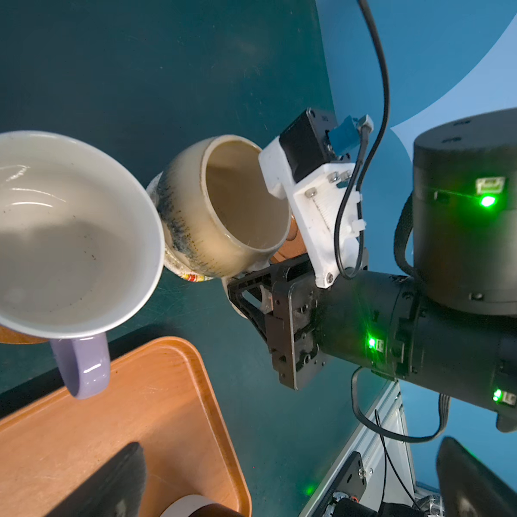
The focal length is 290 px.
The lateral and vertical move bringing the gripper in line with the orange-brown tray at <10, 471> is 17 cm to the left and 9 cm down.
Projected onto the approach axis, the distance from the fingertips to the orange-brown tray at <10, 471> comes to 5 cm.
